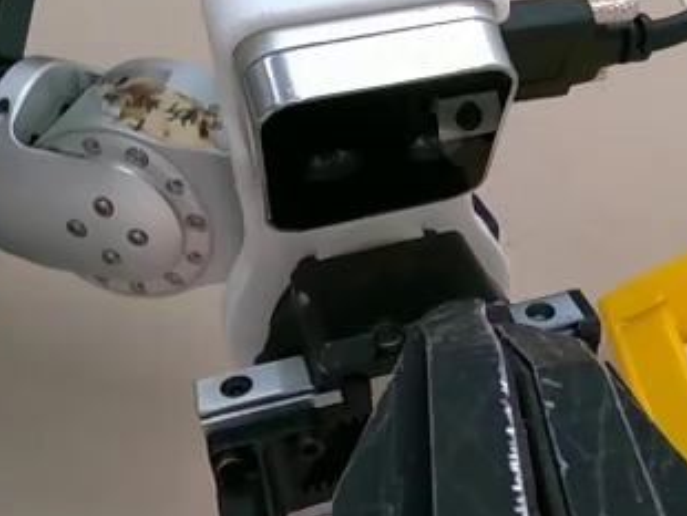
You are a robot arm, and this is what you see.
the point at (264,85) depth from viewpoint (cm)	12.9
camera depth of the point at (541,3) (cm)	15.5
z offset the point at (23,83) from the point at (475,328) (cm)	16.4
depth at the point at (404,368) (cm)	7.9
the point at (506,446) z-depth (cm)	6.5
distance from camera to the point at (382,439) (cm)	7.1
the point at (506,446) / the point at (541,3) distance (cm)	11.1
